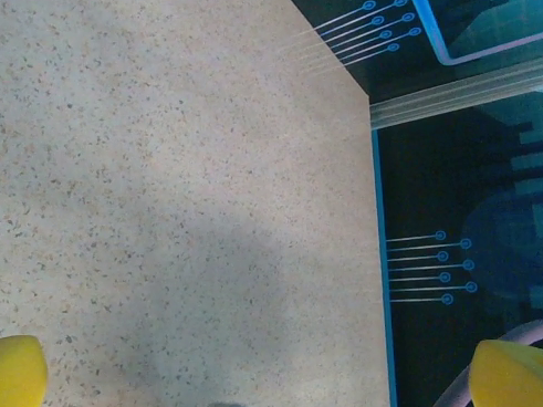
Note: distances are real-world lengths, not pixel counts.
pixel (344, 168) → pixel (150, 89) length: 394 mm
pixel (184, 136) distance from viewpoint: 359 mm
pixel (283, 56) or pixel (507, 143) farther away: Pixel (507, 143)
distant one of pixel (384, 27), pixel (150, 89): Pixel (384, 27)
